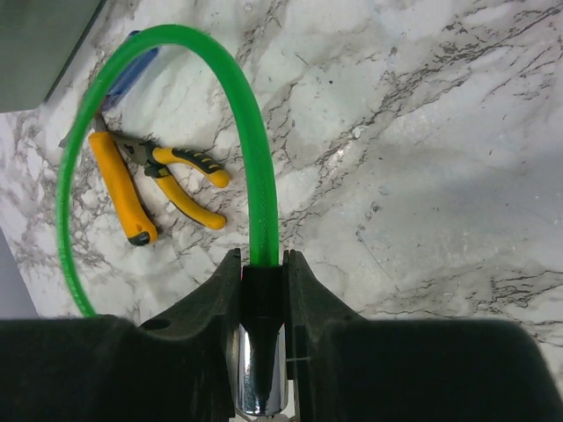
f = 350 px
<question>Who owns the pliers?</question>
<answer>Can't tell from the photo.</answer>
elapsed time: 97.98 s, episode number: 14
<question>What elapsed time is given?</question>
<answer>The elapsed time is 97.98 s.</answer>
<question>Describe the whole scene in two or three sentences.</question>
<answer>A dark gripper reaches in from the bottom of the view and holds a green tube with a shiny metal end, which curves up and over to the left. Yellow-handled pliers and another tool with an orange-yellow handle lie on a white surface with grey marble veins. Part of a blue object and the corner of a grey-green object are visible toward the upper left.</answer>
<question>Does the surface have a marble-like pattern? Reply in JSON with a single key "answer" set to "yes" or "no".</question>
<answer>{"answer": "yes"}</answer>
<question>what depth is pixel (444, 243) at</question>
<answer>189 millimetres.</answer>
